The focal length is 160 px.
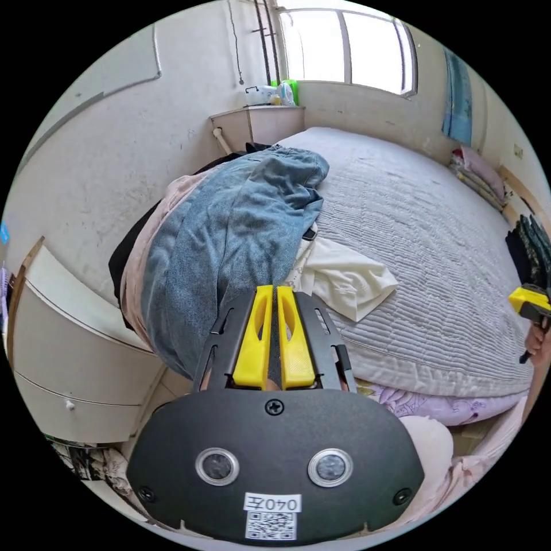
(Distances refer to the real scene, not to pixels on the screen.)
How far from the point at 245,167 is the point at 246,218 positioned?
8.52 inches

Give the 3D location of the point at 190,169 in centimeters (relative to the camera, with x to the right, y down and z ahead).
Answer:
(-70.9, -90.6, 100.5)

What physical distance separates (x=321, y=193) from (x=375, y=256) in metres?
0.30

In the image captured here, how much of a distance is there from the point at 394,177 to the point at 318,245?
2.550ft

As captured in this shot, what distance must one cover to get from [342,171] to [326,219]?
1.428 ft

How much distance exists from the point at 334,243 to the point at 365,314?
0.17 metres

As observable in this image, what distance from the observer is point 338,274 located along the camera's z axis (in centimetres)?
28.5

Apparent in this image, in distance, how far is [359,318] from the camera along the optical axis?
0.862 feet

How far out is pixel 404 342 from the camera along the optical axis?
0.23 meters

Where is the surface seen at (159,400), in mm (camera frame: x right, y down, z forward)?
(-776, 779, 708)

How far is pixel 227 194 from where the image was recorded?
0.32 m

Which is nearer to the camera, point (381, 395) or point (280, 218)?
point (381, 395)

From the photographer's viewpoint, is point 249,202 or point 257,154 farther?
point 257,154

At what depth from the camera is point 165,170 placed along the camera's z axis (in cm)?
82.1

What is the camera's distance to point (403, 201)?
481 millimetres

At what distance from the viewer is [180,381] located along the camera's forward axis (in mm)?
790

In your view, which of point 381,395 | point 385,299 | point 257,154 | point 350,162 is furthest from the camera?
point 350,162

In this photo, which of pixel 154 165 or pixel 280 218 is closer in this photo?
pixel 280 218

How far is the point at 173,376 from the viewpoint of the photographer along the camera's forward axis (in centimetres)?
81.0

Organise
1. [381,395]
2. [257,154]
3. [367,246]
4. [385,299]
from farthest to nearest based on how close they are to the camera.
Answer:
[257,154] → [367,246] → [385,299] → [381,395]

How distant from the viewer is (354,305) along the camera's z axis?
262 millimetres

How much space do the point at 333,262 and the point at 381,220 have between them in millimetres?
286

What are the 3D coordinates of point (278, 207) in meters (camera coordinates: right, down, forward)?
(0.001, -0.173, 0.356)
